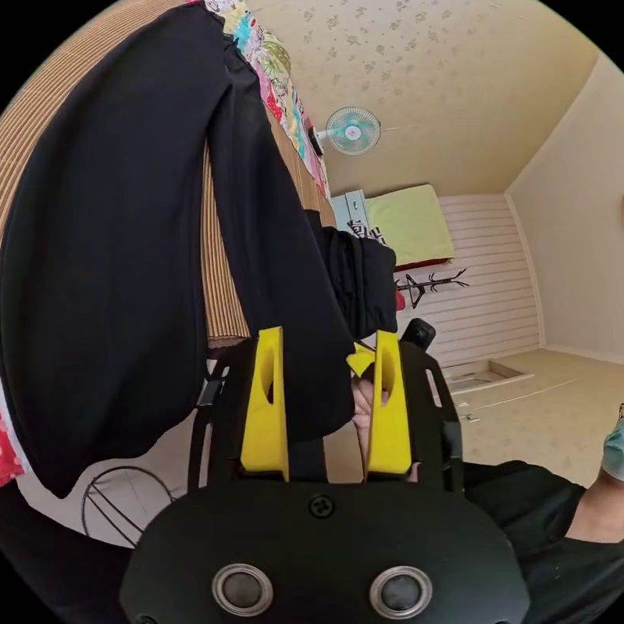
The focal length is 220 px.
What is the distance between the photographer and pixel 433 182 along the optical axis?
2.506 meters

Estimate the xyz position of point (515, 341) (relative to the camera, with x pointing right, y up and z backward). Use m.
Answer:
(3.142, -0.371, -2.499)

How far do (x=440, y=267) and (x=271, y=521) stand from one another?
3.434m

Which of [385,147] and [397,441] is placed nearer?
[397,441]

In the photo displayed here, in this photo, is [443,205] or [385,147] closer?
[385,147]

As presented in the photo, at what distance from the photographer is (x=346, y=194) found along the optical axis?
271.9 cm

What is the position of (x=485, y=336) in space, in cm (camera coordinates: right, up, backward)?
(259.6, -31.3, -266.9)

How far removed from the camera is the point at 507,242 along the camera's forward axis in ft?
8.320

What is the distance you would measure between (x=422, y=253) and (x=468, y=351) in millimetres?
1648

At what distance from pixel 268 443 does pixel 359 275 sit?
711mm

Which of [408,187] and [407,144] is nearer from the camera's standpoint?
[407,144]

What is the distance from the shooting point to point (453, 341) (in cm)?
284.4

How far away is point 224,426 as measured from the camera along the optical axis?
70 millimetres

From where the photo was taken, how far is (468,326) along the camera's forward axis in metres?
2.755

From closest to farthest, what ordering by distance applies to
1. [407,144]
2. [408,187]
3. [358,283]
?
1. [358,283]
2. [407,144]
3. [408,187]

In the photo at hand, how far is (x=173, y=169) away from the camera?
228 mm

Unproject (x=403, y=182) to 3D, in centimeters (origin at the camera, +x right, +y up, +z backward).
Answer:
(116.8, 176.8, -254.5)

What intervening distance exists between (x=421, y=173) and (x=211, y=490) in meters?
3.290

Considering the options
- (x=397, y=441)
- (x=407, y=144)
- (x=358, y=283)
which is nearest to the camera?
(x=397, y=441)

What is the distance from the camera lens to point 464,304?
2766 millimetres

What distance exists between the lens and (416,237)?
2.637 metres

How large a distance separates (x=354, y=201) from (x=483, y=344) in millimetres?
2787

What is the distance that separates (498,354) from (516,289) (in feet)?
3.544
